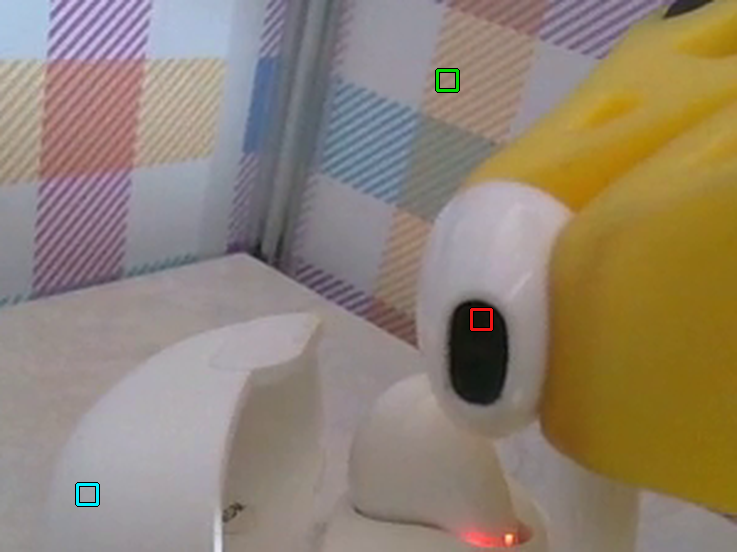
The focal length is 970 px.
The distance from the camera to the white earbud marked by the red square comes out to 0.06 m.
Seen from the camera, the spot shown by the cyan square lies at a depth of 0.07 m.
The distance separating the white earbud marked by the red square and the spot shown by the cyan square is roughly 0.04 m.
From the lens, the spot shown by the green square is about 0.82 m away.
